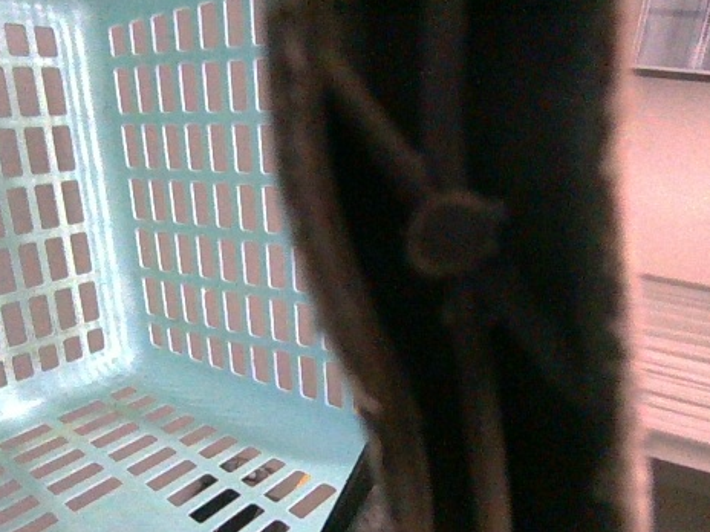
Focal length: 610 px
Query: Is distance camera to the spot at pixel x=228, y=259 smaller than 5 inches?
Result: no
Query: Could you check if the spot at pixel x=140, y=179 is closer to the camera than 9 inches?
Result: no
Query: Let me check the distance from the spot at pixel x=228, y=259 to the spot at pixel x=176, y=8. In inches, please.
Result: about 4.5 inches
Query: Say the depth of the spot at pixel x=222, y=51. In inches, please.
Result: about 10.6 inches
Query: How far away does the spot at pixel x=282, y=384 sit from the point where this was shot? In inches, please.
Result: about 11.9 inches
